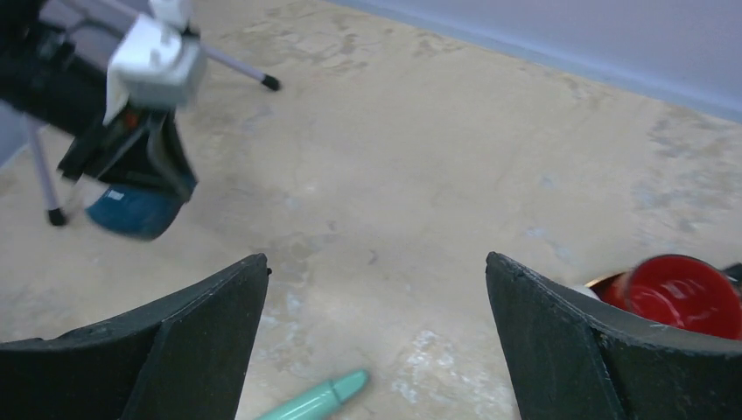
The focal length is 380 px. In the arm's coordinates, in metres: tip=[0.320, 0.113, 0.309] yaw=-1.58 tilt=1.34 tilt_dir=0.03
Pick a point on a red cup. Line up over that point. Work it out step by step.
Red cup: at (675, 290)
Going straight down, the gripper lands at: (419, 378)
Offset right in the image ≈ 0.250 m
Offset up in the image ≈ 0.065 m
Image right, in the arm's axes = (cos(yaw), sin(yaw)) = (cos(-1.58), sin(-1.58)) = (-0.009, -1.000)
Image up, in the arm's axes = (-sin(yaw), cos(yaw)) = (1.000, -0.009)
Move = offset right · image right + offset up · image up = 0.250 · (-0.009, -1.000) + 0.065 · (1.000, -0.009) = (0.063, -0.251) m
New position = tip + move = (0.320, 0.113) + (0.063, -0.251) = (0.383, -0.138) m
Length of the move = √(0.063² + (-0.251)²) = 0.259 m
Lined up before the move (within 0.02 m)? 0.259 ≥ 0.02, so no
